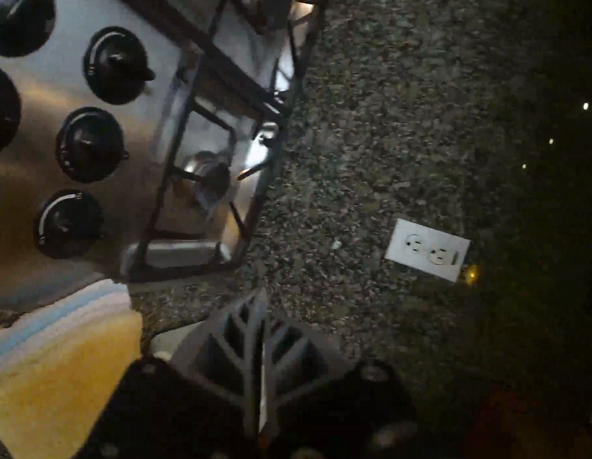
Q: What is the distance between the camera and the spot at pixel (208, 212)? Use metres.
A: 0.442 metres
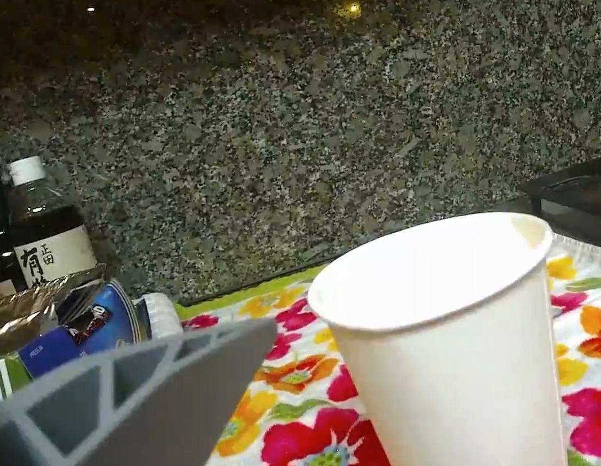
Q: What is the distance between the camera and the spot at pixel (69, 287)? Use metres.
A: 0.397 metres
